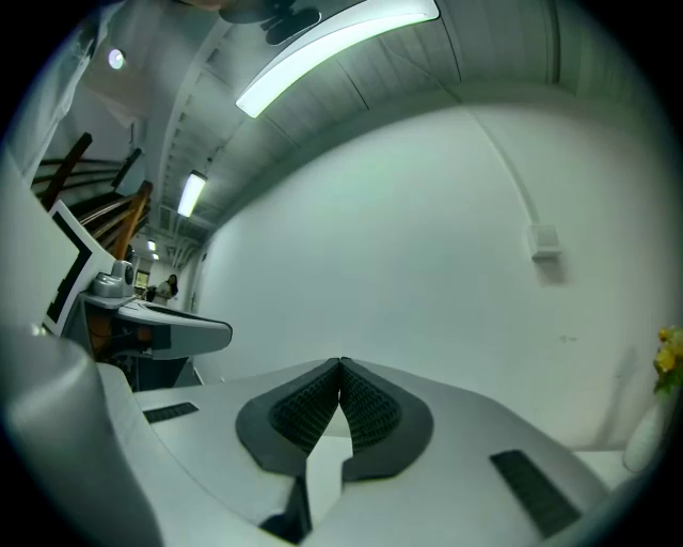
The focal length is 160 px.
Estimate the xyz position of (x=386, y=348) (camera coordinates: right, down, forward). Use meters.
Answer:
(0.131, 0.220, 0.448)

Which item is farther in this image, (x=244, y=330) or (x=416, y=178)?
(x=244, y=330)

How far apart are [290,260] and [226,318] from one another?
0.84 m

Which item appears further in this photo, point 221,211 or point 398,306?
point 221,211

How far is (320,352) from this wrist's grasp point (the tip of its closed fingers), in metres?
0.52

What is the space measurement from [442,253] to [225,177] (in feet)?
7.74

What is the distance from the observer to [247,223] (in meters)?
1.35

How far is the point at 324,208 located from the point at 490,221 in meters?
0.69

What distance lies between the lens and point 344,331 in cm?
54.0

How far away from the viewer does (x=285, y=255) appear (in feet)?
2.77

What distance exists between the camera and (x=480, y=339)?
12.64 inches

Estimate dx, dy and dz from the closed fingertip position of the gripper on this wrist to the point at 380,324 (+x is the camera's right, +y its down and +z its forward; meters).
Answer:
(0.123, 0.100, 0.374)

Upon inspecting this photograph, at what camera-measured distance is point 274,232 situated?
0.99 m

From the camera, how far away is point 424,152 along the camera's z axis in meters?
0.55

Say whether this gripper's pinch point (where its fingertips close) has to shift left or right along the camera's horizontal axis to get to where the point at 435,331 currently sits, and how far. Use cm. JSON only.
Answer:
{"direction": "right", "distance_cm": 25.9}

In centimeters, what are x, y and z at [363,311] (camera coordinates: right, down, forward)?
(6.7, 12.1, 52.2)

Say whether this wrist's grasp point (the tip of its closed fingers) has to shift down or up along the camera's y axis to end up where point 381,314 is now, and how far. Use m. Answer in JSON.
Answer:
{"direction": "down", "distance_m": 0.071}

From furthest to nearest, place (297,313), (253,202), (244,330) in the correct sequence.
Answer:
(253,202)
(244,330)
(297,313)

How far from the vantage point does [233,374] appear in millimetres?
890

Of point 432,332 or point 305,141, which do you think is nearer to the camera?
point 432,332

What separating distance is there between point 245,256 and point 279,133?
1.14 meters

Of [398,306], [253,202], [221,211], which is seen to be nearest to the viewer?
[398,306]

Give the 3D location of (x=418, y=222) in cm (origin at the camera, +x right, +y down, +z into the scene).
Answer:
(25.4, -17.4, 49.8)

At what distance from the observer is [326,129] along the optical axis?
3.564 ft

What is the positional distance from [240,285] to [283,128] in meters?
1.37

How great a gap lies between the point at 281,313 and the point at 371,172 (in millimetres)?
797

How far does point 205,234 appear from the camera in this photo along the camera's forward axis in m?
2.65
